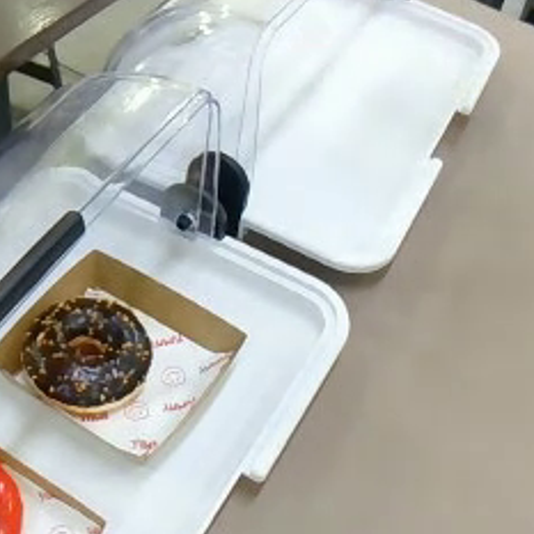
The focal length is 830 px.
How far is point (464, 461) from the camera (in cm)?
59.5
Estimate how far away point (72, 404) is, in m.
0.574
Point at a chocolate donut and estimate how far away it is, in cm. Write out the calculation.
Position in the image: (90, 351)
Endpoints: (32, 326), (142, 381)
Apparent span = √((142 − 32)² + (381 − 326)²) = 123 px
Real span ≈ 9.2 cm
Depth = focal length × real span / apparent span = 830 × 9.2 / 123 = 62.1 cm
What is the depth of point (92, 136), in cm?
49.7
